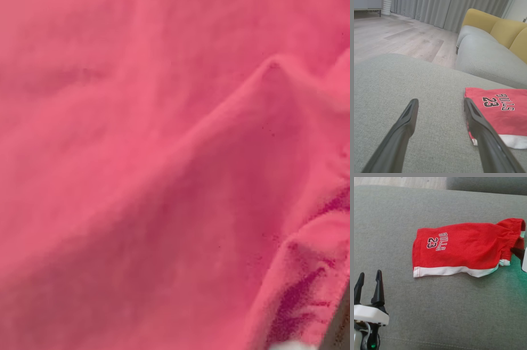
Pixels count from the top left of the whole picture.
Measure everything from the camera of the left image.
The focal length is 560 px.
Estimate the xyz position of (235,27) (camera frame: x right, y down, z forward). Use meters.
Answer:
(0.013, -0.034, 0.135)

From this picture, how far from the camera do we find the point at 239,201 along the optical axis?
5.18 inches

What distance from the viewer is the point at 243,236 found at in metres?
0.133

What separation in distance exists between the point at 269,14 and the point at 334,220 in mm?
48

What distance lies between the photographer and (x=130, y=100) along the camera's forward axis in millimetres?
152

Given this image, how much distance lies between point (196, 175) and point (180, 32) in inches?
1.37

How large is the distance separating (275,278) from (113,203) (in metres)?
0.040

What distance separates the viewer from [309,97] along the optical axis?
11.8 cm

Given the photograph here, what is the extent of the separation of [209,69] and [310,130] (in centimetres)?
3.0

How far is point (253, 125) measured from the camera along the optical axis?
0.128 meters

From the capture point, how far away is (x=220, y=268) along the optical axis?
13.4 centimetres

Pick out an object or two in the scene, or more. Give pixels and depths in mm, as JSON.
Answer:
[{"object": "white-hemmed red fabric shorts", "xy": [172, 133], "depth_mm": 141}]

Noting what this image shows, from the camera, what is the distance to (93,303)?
0.473 ft

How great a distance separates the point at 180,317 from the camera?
5.44 inches

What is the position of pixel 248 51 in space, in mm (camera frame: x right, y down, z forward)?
(16, -28, 133)
